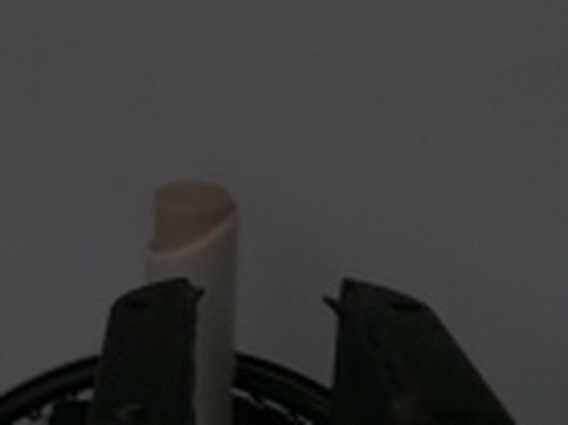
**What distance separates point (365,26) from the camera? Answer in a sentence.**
Point (365,26) sits about 30.0 centimetres away.

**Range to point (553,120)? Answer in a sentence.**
It's roughly 28.1 centimetres from the lens.

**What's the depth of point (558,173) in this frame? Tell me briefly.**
27.1 centimetres from the camera.

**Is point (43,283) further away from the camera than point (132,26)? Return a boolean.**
false

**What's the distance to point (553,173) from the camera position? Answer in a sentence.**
It's roughly 27.1 centimetres from the lens.

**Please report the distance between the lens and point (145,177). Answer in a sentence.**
Its depth is about 26.9 centimetres.

